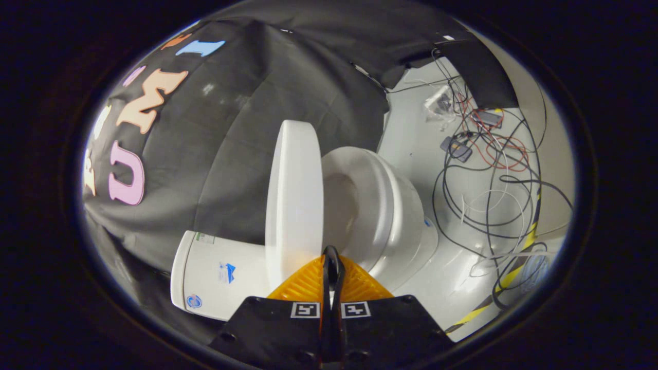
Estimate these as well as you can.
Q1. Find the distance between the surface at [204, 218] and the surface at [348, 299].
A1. 69.1cm

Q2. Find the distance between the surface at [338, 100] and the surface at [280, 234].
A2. 79.8cm

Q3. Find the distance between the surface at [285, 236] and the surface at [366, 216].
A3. 12.2cm

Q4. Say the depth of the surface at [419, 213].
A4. 21.6cm

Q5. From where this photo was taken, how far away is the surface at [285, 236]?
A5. 12.4cm

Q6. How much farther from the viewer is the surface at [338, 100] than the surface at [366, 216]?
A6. 49.0cm

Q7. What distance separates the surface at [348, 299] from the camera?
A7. 7.7cm

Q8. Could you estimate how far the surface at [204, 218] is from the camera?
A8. 52.5cm

